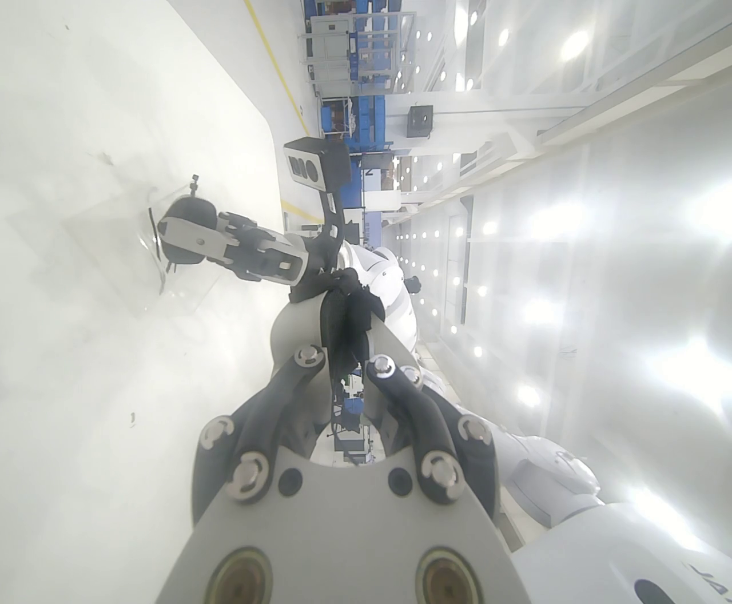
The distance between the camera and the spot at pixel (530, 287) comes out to 18 ft.
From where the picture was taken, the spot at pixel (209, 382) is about 1 ft away.
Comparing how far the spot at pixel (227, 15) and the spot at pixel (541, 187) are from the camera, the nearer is the spot at pixel (227, 15).
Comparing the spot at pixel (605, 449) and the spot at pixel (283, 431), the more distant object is the spot at pixel (605, 449).
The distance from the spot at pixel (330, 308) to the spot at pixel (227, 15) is 9 ft.
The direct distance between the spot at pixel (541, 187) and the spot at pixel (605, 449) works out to 16 ft.
